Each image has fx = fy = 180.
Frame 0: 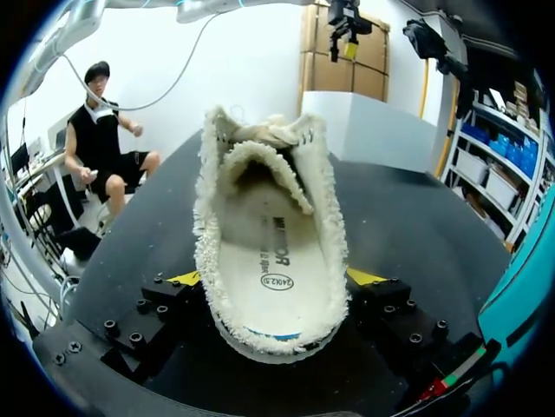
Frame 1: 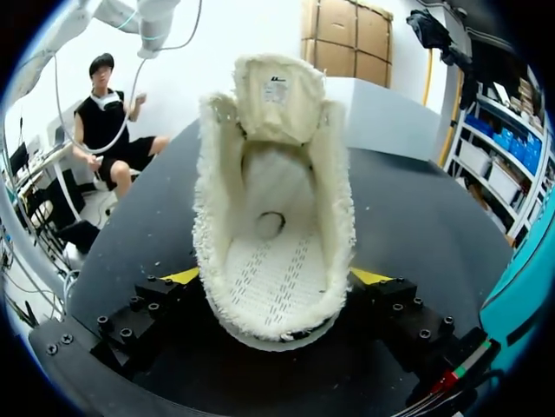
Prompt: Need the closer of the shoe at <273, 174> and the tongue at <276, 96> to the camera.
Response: the tongue

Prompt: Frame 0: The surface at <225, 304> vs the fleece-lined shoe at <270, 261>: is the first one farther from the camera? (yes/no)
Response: no

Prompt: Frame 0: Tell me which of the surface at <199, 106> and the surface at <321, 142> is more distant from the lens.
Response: the surface at <199, 106>

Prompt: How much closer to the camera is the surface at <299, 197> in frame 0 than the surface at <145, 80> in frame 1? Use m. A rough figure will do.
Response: 0.87 metres

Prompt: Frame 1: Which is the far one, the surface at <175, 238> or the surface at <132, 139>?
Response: the surface at <132, 139>

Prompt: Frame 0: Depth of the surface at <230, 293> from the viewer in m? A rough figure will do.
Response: around 0.08 metres

